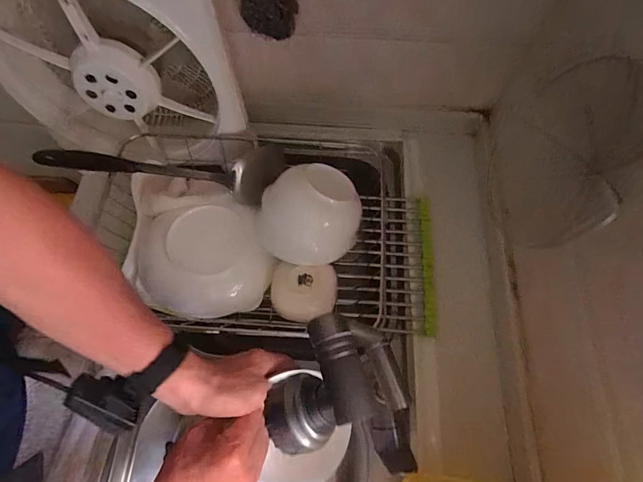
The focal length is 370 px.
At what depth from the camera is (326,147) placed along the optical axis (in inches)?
27.55

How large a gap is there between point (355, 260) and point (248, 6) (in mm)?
378

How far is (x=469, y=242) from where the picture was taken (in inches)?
27.04

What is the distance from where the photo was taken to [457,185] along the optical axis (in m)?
0.70

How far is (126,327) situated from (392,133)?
565 millimetres

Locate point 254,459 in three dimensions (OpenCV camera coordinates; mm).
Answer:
(-70, 230, 389)

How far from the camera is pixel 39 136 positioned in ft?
2.42

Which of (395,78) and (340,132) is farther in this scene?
(340,132)

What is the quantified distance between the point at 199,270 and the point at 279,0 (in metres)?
0.36

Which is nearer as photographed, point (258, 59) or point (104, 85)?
point (104, 85)

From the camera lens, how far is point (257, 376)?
404 millimetres

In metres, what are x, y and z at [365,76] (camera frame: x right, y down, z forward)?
(0.076, -0.286, 0.644)

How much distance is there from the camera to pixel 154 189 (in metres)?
0.55

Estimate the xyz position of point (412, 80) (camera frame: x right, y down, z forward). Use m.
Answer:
(0.158, -0.281, 0.645)

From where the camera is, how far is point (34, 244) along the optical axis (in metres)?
0.29

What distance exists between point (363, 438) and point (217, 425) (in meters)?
0.20

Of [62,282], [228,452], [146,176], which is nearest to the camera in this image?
[62,282]

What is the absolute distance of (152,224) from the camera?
55.2 centimetres

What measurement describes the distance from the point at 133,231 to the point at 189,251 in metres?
0.11

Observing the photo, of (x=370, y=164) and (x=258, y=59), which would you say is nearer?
(x=258, y=59)

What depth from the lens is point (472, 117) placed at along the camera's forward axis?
0.66 m

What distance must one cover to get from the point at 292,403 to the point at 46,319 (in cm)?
23.6

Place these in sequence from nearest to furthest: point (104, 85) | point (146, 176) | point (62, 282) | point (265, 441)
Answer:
point (62, 282) < point (265, 441) < point (104, 85) < point (146, 176)
